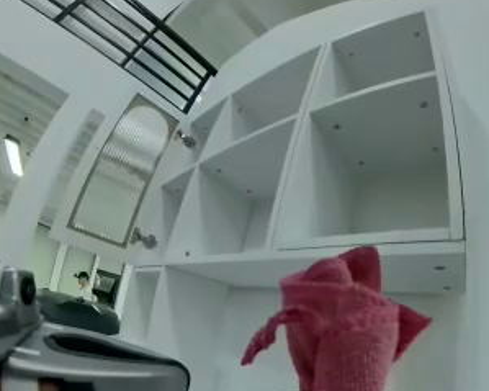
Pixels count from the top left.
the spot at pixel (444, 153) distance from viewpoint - 420 mm
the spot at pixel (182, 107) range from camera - 2770 mm
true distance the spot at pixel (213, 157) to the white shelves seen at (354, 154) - 383 mm
